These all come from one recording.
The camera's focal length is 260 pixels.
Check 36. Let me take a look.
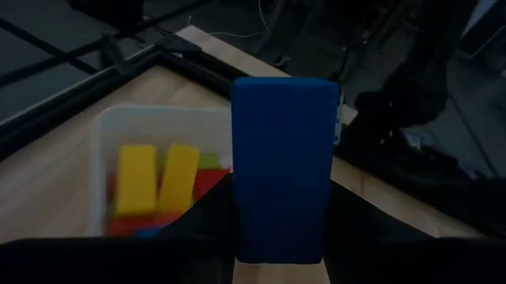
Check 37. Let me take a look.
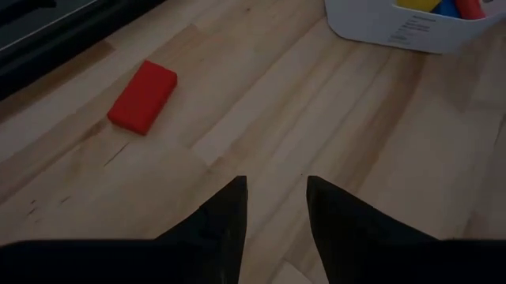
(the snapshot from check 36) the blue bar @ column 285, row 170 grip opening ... 3.0 centimetres
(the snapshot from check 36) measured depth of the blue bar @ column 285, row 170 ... 7.8 centimetres
